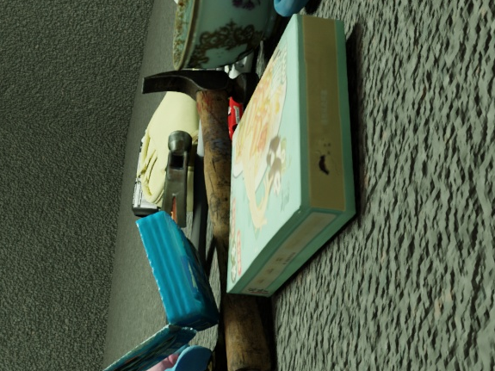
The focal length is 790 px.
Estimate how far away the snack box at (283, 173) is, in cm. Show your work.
Endpoints: (295, 15), (287, 280)
Physical size ≈ 19.6 cm
Size in the image = √((295 - 287)² + (280 - 15)²) = 265 px
Depth = focal length × physical size / size in the image = 790 × 19.6 / 265 = 58.4 cm
